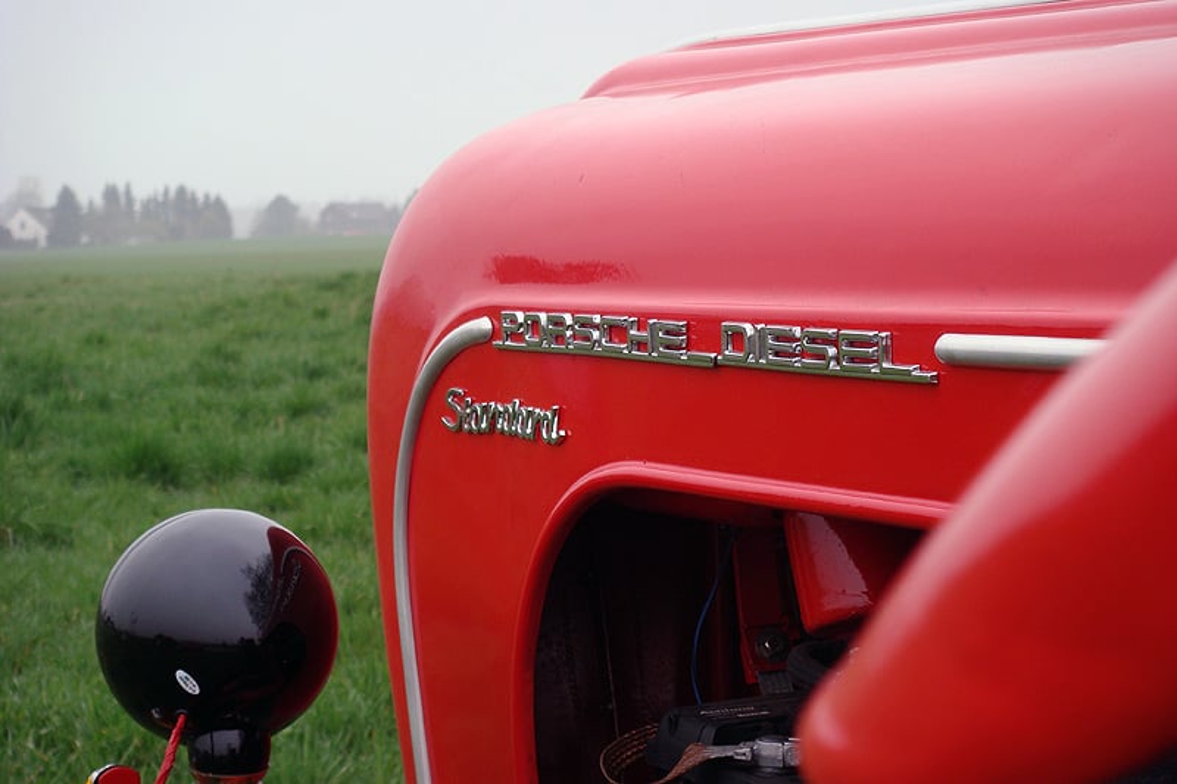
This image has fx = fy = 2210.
Roughly how far is the chrome badge located at x=503, y=418 from the engine compartment opening located at x=693, y=617 in the actual scene?
A) 1.1 feet
B) 1.8 feet
C) 0.7 feet
C) 0.7 feet
Guess how far the blue wire located at x=705, y=615 is from the lens.
A) 5.4 feet
B) 3.5 feet
C) 1.4 feet
D) 2.2 feet
A) 5.4 feet
Under 10 feet from the camera, the chrome badge located at x=503, y=418?
A) No
B) Yes
B) Yes
From where the camera is, is the black round headlight the more distant one compared to the surface at x=993, y=531?
A) No
B) Yes
B) Yes
